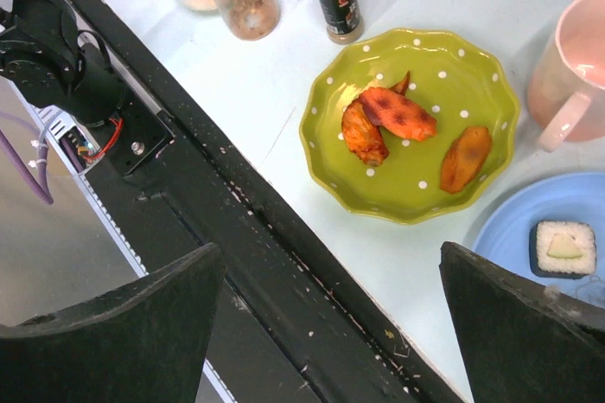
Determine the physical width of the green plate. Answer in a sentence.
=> It measures about 0.189m.
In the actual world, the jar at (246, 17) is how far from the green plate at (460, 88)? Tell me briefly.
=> roughly 0.238m
